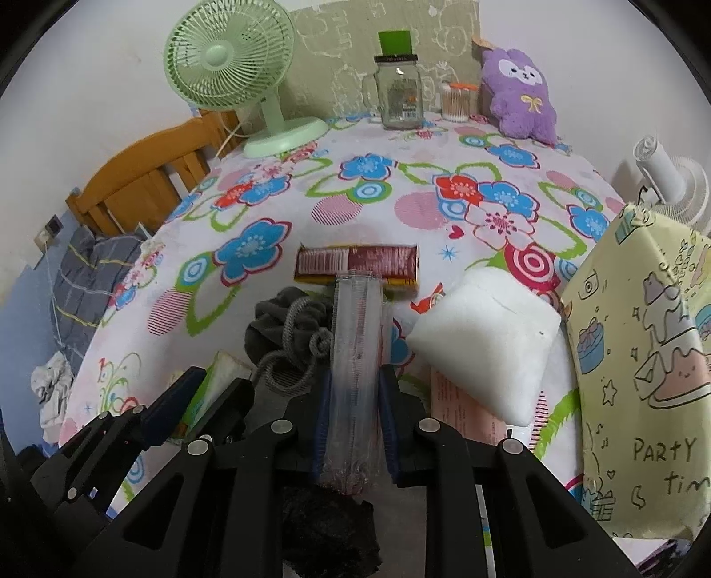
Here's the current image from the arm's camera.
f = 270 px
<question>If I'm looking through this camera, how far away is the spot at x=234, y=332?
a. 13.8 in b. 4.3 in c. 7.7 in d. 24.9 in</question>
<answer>c</answer>
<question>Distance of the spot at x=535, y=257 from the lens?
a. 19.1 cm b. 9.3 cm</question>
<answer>a</answer>
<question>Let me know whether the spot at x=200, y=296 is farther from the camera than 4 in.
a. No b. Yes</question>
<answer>b</answer>
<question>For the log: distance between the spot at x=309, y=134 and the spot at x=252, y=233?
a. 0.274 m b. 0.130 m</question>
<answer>a</answer>
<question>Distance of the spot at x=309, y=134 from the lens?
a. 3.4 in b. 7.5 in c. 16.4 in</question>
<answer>c</answer>
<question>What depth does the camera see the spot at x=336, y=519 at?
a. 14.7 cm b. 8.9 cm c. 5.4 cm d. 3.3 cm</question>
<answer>b</answer>
